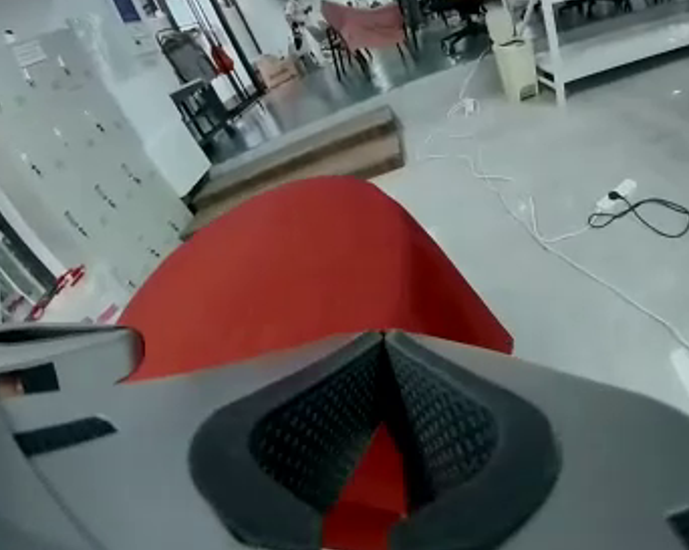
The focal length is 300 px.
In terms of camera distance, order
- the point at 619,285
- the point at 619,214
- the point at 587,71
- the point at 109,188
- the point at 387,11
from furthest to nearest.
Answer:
the point at 387,11, the point at 109,188, the point at 587,71, the point at 619,214, the point at 619,285

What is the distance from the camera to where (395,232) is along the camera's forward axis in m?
0.314

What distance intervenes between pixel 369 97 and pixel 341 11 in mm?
996

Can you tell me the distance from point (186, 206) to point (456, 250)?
7.121 feet

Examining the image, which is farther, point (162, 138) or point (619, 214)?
point (162, 138)

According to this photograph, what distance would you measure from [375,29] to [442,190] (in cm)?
190.8

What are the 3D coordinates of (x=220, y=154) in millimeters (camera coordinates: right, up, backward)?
(-1252, 1124, -2762)

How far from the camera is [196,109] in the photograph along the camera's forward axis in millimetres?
2989

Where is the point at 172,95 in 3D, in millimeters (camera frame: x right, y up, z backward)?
(-1632, 1510, -2293)

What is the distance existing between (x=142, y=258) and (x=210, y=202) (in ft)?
2.351

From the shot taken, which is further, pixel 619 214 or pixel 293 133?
pixel 293 133

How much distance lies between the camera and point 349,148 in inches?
76.70

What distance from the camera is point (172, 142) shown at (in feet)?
7.180

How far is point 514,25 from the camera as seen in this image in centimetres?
134.6

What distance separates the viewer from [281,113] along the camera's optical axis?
2917mm

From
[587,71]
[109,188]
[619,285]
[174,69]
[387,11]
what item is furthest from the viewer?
[174,69]

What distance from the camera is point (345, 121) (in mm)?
2082

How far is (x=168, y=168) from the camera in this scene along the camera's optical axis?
7.090 feet

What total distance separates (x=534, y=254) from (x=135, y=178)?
7.927 feet

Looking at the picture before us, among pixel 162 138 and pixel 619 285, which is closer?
pixel 619 285

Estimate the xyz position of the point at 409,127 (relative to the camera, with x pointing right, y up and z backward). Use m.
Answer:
(0.465, 1.055, -1.982)

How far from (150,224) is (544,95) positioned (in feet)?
9.333

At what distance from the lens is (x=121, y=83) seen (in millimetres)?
1776
